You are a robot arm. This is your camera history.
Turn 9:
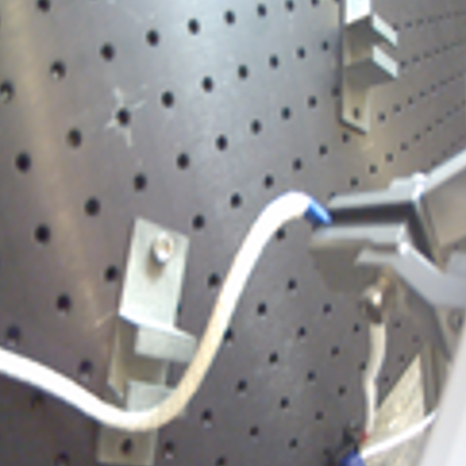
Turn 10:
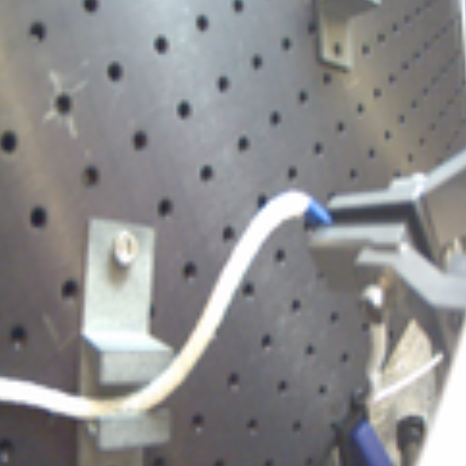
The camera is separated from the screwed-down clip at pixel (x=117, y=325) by 15.9 cm.
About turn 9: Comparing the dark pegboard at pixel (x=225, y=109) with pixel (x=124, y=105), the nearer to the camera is pixel (x=124, y=105).
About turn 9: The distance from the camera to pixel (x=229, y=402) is 21.6 cm.
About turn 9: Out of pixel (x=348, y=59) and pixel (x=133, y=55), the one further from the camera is pixel (x=348, y=59).
